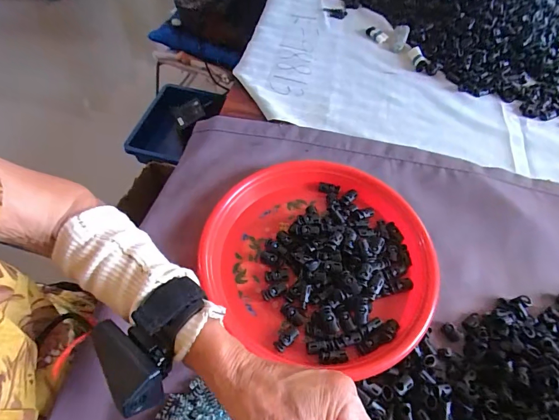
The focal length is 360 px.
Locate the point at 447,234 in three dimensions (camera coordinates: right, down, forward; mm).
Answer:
(211, 30, 452)

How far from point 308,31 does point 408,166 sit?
35.3 cm

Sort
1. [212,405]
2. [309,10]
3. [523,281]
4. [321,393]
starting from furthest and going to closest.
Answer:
[309,10], [523,281], [212,405], [321,393]

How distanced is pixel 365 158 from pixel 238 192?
0.636 ft

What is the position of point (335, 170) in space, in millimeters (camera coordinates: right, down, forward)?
(71, -51, 463)

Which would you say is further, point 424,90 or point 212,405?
point 424,90

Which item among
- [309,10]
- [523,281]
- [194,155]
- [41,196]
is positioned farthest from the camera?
[309,10]

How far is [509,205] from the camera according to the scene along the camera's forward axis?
46.3 cm

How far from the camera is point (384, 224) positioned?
442 mm

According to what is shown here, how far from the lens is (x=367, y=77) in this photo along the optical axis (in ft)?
2.019

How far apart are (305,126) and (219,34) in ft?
1.933

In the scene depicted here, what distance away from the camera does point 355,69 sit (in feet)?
2.044

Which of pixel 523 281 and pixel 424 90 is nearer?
pixel 523 281

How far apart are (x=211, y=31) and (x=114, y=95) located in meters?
1.212

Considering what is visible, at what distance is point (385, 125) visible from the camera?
0.553m

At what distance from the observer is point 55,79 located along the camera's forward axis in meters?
1.842

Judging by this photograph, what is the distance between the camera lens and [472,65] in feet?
2.011

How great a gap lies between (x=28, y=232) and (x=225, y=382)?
7.39 inches

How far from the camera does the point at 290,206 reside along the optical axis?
17.94 inches

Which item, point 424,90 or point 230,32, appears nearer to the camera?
point 424,90

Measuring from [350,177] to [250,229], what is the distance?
0.144 metres

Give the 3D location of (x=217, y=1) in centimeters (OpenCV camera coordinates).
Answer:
(-15.7, -52.8, 91.6)

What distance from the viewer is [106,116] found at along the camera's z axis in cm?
200.1
